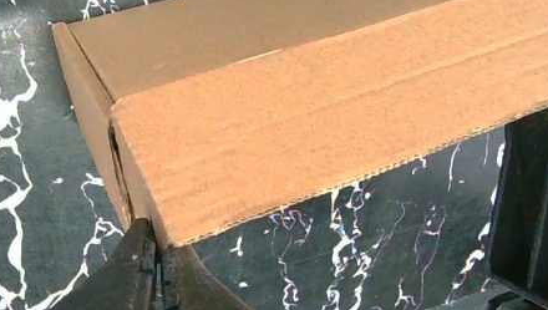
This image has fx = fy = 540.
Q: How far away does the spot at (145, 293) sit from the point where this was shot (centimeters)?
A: 9.0 cm, roughly.
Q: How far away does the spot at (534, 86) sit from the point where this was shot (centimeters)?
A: 15.5 cm, roughly.
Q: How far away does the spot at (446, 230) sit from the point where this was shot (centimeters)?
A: 43.0 cm, roughly.
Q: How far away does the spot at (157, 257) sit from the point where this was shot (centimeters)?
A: 11.5 cm, roughly.
